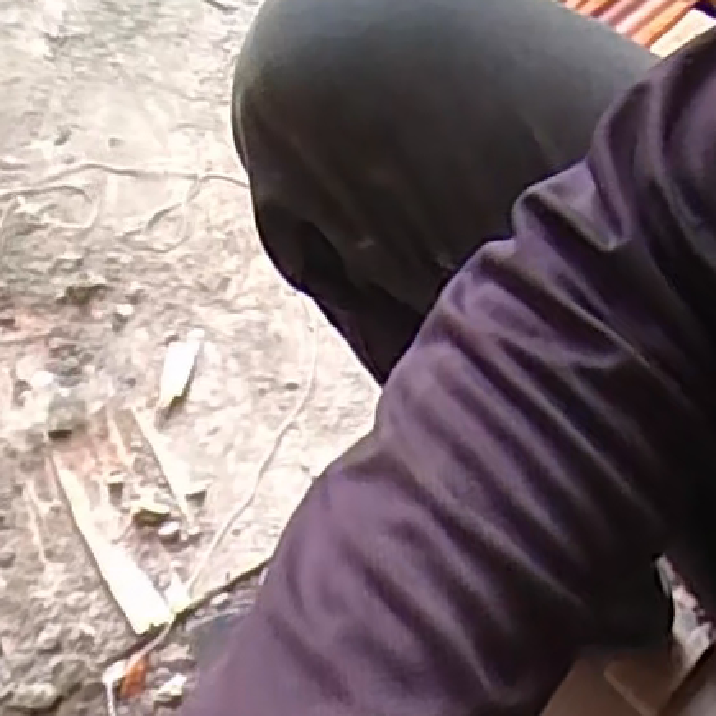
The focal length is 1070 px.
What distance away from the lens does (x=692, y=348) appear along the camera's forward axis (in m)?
0.284

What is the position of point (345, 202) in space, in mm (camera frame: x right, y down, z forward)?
(-4, -56, 385)

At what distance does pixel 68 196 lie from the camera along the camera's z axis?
0.794 metres

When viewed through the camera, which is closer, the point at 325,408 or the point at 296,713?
the point at 296,713

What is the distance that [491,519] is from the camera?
0.874 feet

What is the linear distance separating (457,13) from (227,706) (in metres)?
0.236

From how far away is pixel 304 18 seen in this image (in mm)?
374

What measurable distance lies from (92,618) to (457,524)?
0.460 metres

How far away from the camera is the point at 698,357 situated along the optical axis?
0.935 ft

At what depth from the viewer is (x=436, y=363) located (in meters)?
0.294

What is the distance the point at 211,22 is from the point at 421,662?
2.315ft

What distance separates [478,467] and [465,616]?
35mm

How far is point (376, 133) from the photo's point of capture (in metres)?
0.369

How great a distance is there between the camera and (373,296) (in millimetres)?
423

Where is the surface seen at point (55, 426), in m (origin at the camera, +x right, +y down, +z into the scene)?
(-0.194, 0.041, 0.719)

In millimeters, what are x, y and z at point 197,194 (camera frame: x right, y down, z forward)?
(-118, -122, 795)

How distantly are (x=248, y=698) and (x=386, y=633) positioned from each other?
3.3cm

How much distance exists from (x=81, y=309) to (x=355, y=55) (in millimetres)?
445

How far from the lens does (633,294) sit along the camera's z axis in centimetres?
27.9
